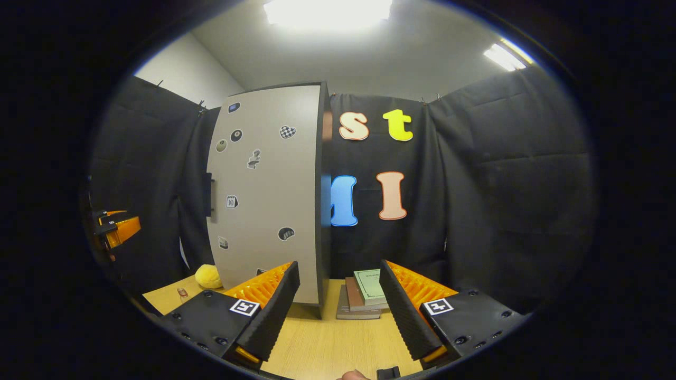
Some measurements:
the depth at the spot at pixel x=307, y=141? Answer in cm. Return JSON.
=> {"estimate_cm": 47.3}
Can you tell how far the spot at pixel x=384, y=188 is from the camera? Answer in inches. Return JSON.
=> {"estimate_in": 44.7}
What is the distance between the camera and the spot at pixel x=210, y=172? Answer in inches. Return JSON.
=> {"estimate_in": 18.2}
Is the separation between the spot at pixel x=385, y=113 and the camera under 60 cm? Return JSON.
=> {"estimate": false}
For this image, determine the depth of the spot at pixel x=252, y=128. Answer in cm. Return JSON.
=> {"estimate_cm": 47.2}
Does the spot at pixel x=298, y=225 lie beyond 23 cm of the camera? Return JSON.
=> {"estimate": true}
